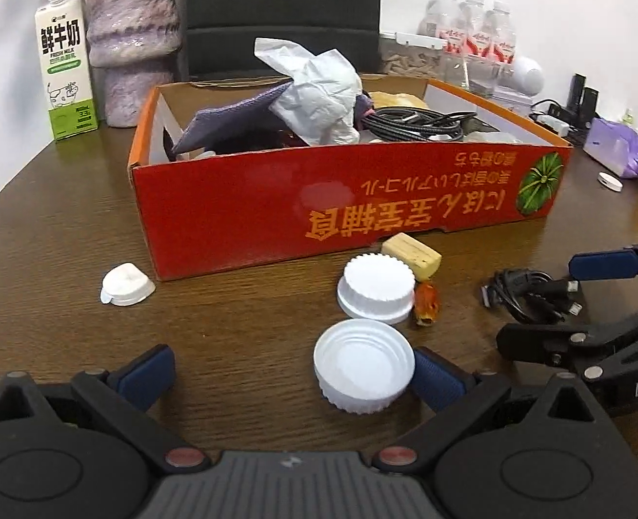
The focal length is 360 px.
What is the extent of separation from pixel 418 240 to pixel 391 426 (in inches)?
5.46

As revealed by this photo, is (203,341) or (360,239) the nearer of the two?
(203,341)

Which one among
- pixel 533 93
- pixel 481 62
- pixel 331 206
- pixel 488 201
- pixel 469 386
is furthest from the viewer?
pixel 533 93

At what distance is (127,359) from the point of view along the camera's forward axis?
154 millimetres

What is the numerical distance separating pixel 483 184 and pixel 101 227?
28.2cm

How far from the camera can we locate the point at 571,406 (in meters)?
0.075

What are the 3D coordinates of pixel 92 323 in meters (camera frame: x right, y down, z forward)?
(-0.122, 0.035, 0.168)

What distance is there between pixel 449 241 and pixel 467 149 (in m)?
0.068

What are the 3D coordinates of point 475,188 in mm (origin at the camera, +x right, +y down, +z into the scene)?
(109, -49, 233)

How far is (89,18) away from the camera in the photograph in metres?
0.336

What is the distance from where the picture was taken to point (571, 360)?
0.121 meters

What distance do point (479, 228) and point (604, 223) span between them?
0.188 meters

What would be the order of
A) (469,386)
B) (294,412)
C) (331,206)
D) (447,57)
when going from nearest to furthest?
(469,386)
(294,412)
(331,206)
(447,57)

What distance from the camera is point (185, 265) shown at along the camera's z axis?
0.195 metres

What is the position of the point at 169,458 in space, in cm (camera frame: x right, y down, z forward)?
(-2.7, 3.7, 5.6)

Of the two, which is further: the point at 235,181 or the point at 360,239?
the point at 360,239

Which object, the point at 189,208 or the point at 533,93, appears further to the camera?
the point at 533,93

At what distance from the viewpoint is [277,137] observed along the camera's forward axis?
26.7cm

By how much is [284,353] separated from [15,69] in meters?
0.681

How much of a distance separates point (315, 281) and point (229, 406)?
89 mm

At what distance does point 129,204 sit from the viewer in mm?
269

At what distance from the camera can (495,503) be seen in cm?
4.4

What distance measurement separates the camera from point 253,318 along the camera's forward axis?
0.182 meters
